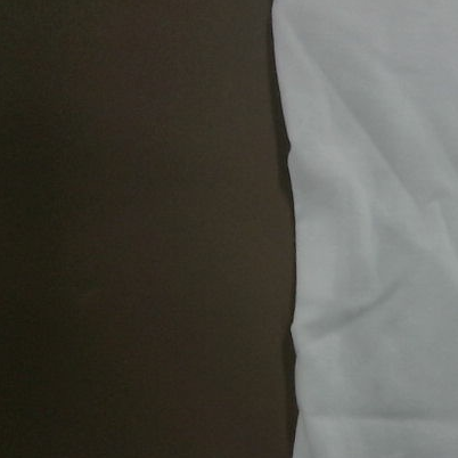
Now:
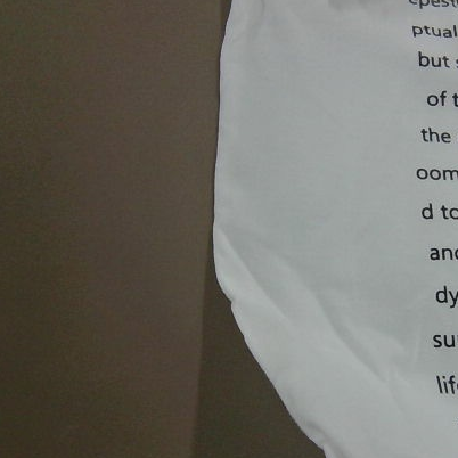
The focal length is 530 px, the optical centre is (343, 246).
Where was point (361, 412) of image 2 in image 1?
out of view
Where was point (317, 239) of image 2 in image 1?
[422, 32]
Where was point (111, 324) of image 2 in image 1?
[136, 150]
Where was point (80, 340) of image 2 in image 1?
[95, 171]
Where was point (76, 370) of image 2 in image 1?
[93, 213]
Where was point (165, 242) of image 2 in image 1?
[206, 37]
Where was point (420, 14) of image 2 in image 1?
out of view
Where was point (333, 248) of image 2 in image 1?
[445, 45]
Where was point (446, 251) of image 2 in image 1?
out of view
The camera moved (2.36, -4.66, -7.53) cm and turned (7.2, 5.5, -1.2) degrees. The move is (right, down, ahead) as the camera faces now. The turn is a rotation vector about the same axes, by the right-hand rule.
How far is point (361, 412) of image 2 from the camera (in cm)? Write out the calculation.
In image 1: out of view, so can't triangulate
Depth ≈ 24.5 cm
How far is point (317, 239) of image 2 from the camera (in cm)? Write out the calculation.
In image 1: (422, 32)
Lens distortion: small
With the camera's turn undone = (422, 32) rotated by (-7.2, -5.5, 1.2) degrees = (372, 109)
Disparity in y = 109 − 239 = -130 px
Pixels from centre = 109 − 246 = -137 px
Depth = (focal length × move down − pixels from centre × move ahead) ÷ disparity = (530 × (-4.66) − (-137) × (-7.53)) ÷ (-130) = (-2469.8 − 1031.61) ÷ (-130) = -3501.41 ÷ (-130) = 26.9 cm
